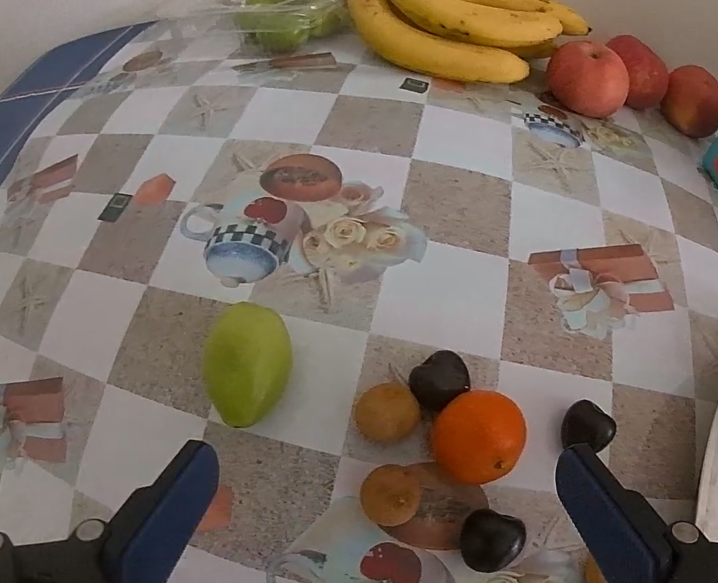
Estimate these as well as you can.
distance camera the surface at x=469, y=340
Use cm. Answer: about 19.6cm
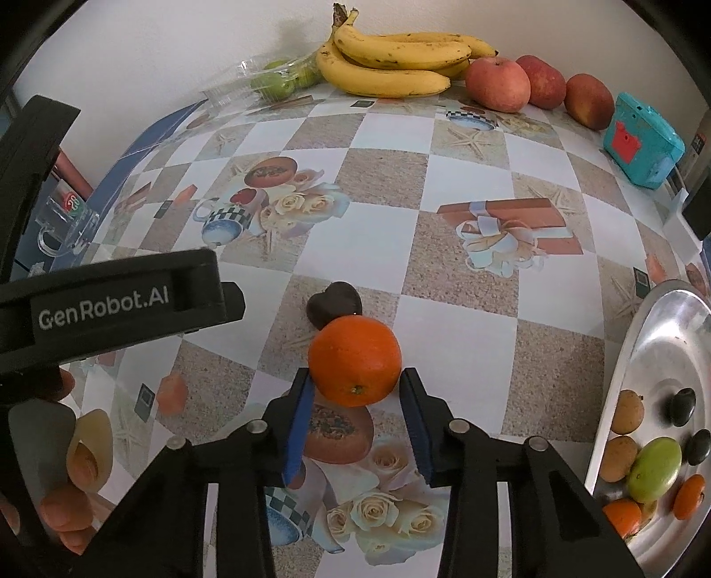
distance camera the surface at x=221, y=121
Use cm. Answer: about 29.2cm
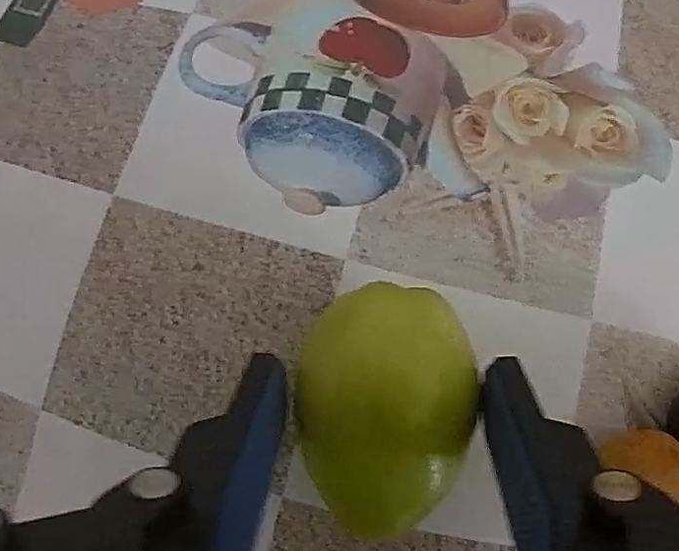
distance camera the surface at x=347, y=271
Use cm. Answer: about 15.3cm
